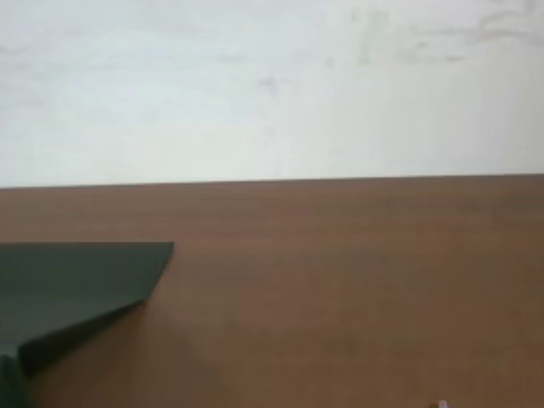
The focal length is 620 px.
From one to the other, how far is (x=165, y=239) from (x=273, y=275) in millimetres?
121

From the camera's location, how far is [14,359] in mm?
275

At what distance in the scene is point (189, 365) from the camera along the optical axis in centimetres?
38.2

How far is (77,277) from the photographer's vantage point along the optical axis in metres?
0.491

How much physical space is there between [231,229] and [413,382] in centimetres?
24.2

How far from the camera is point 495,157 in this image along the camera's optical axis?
2.007 ft

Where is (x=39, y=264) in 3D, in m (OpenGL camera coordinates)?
(-0.197, -0.051, -0.516)

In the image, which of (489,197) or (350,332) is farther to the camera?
(489,197)

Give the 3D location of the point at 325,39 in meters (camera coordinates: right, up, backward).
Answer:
(0.049, 0.151, -0.583)

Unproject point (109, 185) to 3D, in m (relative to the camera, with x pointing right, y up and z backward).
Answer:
(-0.176, 0.019, -0.668)

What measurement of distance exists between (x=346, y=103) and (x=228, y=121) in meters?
0.118

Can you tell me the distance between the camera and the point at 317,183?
2.051 feet

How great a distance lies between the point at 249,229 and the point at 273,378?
0.658 feet

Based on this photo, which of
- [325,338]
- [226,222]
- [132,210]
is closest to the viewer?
[325,338]

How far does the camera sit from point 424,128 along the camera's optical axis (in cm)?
60.8

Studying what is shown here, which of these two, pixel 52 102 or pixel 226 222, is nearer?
pixel 226 222

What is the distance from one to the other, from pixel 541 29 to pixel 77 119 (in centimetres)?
45.0

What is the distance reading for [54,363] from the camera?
0.391 meters

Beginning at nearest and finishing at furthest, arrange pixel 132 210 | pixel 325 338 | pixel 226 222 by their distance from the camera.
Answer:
pixel 325 338, pixel 226 222, pixel 132 210

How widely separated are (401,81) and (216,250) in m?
0.240

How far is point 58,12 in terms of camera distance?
0.598m

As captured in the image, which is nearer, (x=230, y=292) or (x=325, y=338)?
(x=325, y=338)

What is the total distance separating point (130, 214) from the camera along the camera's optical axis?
0.596 meters
